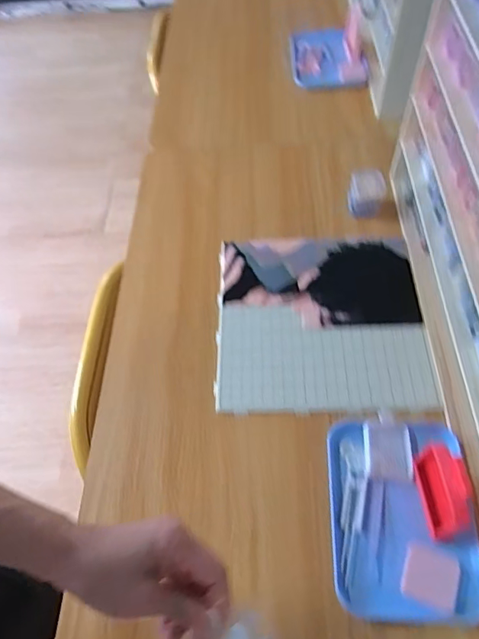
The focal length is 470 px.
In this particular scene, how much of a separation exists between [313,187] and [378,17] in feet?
1.48

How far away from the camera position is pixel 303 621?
0.48 m

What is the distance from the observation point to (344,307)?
0.65 m

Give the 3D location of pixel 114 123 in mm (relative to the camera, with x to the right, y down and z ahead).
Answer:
(-547, -853, 2055)

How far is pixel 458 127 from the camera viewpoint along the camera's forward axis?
0.54 m

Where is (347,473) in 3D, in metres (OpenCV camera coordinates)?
(0.122, 0.174, 0.534)

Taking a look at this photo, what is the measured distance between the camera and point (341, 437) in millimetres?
551

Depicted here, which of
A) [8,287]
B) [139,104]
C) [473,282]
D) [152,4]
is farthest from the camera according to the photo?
[152,4]

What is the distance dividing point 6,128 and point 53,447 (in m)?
1.55

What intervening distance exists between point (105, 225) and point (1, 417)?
0.78m

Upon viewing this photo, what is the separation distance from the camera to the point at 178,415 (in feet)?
1.99

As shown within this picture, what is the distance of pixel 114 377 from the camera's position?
64.6 centimetres

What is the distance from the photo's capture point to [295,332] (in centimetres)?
64.1

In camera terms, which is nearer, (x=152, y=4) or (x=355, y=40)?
(x=355, y=40)

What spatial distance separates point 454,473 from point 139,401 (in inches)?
15.01

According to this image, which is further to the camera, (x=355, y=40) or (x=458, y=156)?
(x=355, y=40)

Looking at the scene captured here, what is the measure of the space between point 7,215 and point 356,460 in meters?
1.76

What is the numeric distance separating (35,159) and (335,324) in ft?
5.87

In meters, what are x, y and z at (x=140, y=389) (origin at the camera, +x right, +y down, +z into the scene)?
(-0.133, 0.094, 0.637)

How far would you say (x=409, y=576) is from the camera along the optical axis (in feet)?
1.56

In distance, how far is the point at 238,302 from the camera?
0.67 metres

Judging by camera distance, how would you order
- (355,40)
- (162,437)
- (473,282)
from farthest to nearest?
(355,40) → (162,437) → (473,282)

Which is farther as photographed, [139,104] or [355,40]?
[139,104]
